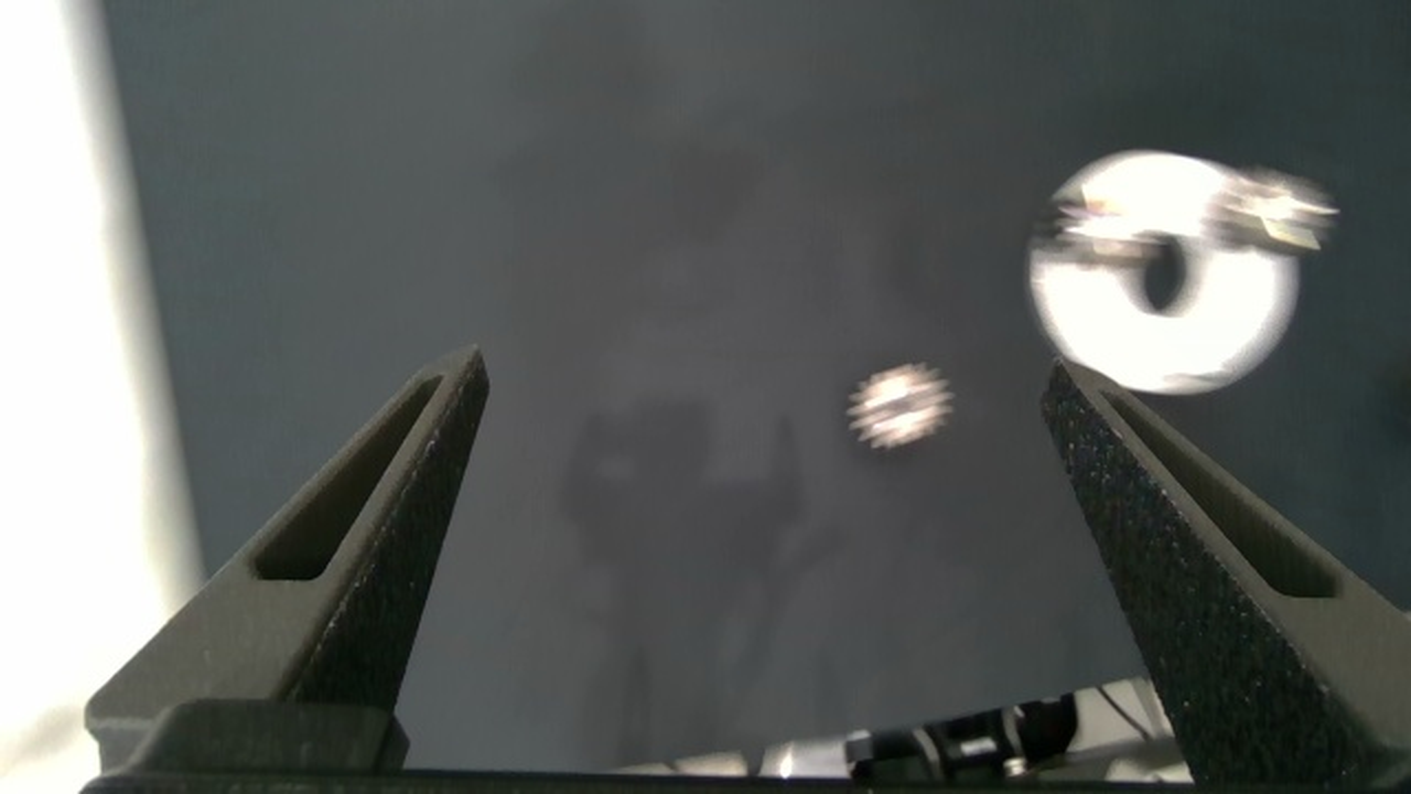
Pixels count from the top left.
**Looking at the picture, what's the actual width of the smaller gear at (898, 411)?**
59 mm.

**I'd like the distance from the camera to the smaller gear at (898, 411).**
422 mm.

